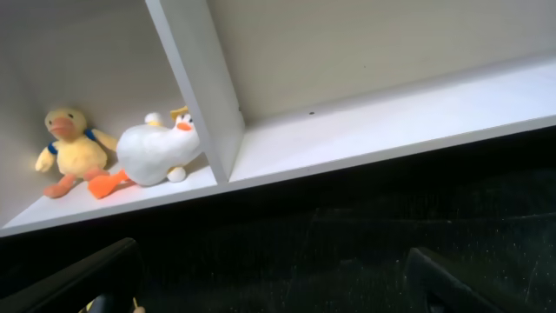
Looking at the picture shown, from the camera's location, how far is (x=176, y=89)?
16.72 inches

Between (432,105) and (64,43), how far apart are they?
20.00 inches

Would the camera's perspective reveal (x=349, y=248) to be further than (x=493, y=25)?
No

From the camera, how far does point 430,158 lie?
401mm

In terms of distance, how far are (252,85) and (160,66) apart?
0.452 ft

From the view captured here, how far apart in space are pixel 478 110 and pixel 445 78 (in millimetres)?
133

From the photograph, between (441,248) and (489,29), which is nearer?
(441,248)

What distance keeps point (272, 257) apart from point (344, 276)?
8.5cm

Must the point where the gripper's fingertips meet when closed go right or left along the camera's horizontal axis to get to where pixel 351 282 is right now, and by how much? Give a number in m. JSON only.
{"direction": "right", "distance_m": 0.073}

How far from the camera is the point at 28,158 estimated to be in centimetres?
40.7

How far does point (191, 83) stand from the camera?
0.281 metres

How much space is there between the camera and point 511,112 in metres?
0.309

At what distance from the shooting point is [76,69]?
40.9 cm

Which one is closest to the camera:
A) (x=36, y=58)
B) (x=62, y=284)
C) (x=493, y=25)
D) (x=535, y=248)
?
(x=62, y=284)

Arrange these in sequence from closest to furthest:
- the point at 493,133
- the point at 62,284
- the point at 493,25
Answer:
the point at 62,284
the point at 493,133
the point at 493,25

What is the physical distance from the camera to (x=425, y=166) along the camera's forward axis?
0.391 meters

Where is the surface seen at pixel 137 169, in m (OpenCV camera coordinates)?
(-0.169, 0.013, 0.344)

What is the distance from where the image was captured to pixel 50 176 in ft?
1.411

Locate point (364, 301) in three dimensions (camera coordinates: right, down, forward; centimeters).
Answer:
(8.0, 13.0, 25.8)

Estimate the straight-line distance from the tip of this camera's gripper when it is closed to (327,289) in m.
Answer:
0.209

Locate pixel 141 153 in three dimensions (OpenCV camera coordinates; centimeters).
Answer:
(-16.0, -0.7, 33.6)

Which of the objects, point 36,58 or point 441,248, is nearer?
point 441,248

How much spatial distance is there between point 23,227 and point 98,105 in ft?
0.628

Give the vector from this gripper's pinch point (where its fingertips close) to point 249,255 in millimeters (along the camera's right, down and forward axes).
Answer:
(-32, 84, 241)

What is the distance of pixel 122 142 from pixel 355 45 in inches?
13.94

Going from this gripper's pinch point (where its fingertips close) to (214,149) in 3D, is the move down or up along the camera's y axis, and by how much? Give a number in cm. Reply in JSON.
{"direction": "up", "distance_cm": 4.0}

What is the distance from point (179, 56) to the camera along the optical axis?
265mm
